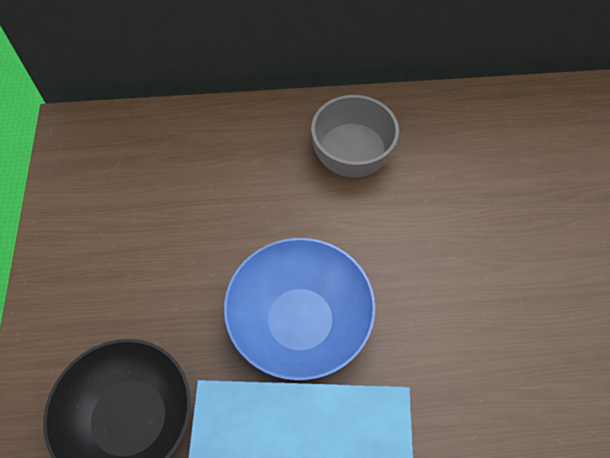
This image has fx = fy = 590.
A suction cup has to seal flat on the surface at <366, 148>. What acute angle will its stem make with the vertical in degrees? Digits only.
0

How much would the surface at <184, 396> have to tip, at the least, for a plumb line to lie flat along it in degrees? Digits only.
28

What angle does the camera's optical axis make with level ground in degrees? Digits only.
61

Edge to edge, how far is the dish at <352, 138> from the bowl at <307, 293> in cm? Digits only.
9.7

